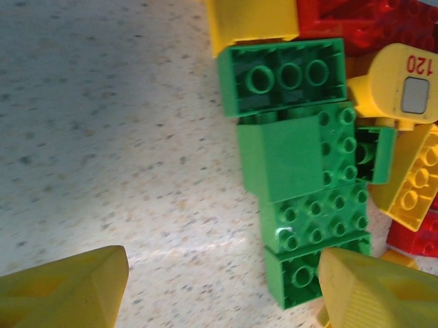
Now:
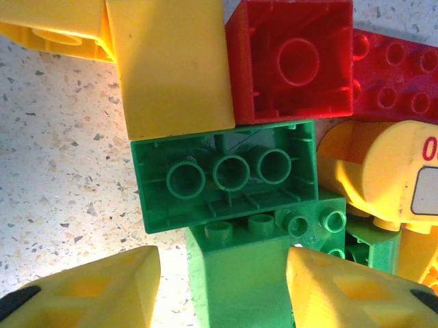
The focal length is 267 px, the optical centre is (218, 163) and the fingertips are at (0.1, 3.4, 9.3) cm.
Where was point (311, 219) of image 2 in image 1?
[331, 115]
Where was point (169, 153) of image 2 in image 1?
[245, 63]
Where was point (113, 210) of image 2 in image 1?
[195, 115]
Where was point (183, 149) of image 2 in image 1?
[254, 61]
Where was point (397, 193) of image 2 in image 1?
[391, 96]
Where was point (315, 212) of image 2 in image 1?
[334, 112]
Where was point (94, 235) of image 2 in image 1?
[181, 134]
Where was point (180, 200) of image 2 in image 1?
[254, 95]
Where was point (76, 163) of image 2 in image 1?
[169, 76]
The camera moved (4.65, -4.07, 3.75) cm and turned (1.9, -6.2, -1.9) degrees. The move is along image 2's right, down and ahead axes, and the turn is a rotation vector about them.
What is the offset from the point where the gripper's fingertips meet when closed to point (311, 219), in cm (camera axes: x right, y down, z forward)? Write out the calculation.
In image 1: (331, 115)
Lens distortion: small
Corrected for the turn = (331, 115) rotated by (-1.9, 6.2, 1.9) degrees = (368, 126)
Parallax in y = 126 - 219 = -93 px
Pixels from centre = 126 - 163 = -37 px
Depth = (focal length · move down - pixels from centre · move ahead) / parallax = (267 · (-4.07) - (-37) · 3.75) / (-93) = (-1086.69 - (-138.75)) / (-93) = -947.94 / (-93) = 10.2 cm
Right of the camera = (x - centre x) · depth / focal length = (311 - 218) · 10.2 / 267 = 3.6 cm
Down from the camera = (y - centre y) · depth / focal length = (219 - 163) · 10.2 / 267 = 2.1 cm
Offset = (right, down, depth) - fingertips = (3.6, 2.1, 10.2) - (0.1, 3.4, 9.3) = (3.5, -1.3, 0.9) cm
If I closed now, would that point be between the fingertips? maybe
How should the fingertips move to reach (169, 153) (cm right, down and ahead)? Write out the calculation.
In image 1: (245, 63)
Lens distortion: small
Corrected for the turn = (245, 63) rotated by (-1.9, 6.2, 1.9) degrees = (277, 73)
Parallax in x = 277 - 169 = 108 px
Pixels from centre = 277 - 218 = 59 px
Depth = (focal length · move right - pixels from centre · move ahead) / parallax = (267 · 4.65 - 59 · 3.75) / 108 = (1241.55 - 221.25) / 108 = 1020.3 / 108 = 9.4 cm
Right of the camera = (x - centre x) · depth / focal length = (169 - 218) · 9.4 / 267 = -1.7 cm
Down from the camera = (y - centre y) · depth / focal length = (153 - 163) · 9.4 / 267 = -0.4 cm
Offset = (right, down, depth) - fingertips = (-1.7, -0.4, 9.4) - (0.1, 3.4, 9.3) = (-1.8, -3.8, 0.1) cm
If I closed now, would that point be between the fingertips? no
